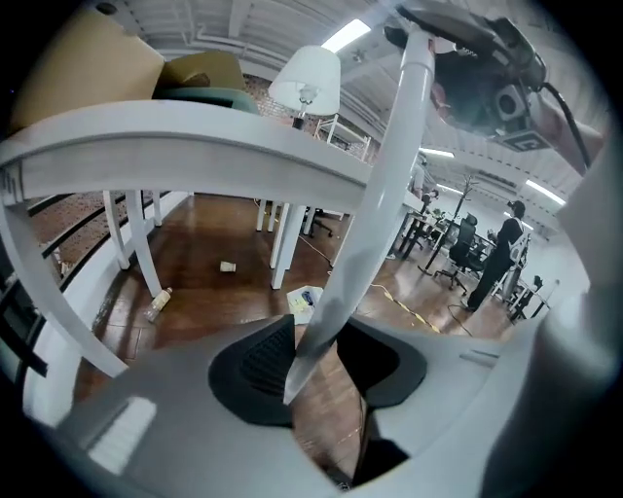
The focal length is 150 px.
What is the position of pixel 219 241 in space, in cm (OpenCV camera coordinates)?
(-86.4, -2.6, 123.0)

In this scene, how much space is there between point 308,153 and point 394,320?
1.26 meters

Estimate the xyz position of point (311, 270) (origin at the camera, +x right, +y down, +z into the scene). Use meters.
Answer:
(-0.008, 0.234, 1.284)

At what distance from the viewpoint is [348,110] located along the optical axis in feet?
8.88

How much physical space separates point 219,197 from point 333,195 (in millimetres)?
2923

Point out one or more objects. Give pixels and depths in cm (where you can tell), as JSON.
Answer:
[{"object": "long white handle", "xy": [390, 195]}, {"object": "cup", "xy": [228, 266], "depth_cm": 93.1}, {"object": "bottle", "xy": [159, 303]}]

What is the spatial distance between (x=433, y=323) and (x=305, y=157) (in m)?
1.64

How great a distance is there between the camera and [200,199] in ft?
6.72

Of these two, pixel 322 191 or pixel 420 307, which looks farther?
pixel 420 307

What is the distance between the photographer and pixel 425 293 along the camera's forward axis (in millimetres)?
1477

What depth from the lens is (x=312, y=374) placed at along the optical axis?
21.02 inches

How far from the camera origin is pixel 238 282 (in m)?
0.90

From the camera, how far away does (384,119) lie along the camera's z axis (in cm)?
277.9

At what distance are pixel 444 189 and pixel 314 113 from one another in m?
5.91

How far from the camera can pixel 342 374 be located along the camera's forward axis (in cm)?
55.7

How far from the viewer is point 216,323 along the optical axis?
606mm

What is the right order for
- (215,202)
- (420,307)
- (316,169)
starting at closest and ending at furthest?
(316,169) < (420,307) < (215,202)

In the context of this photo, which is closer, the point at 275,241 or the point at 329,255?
the point at 275,241
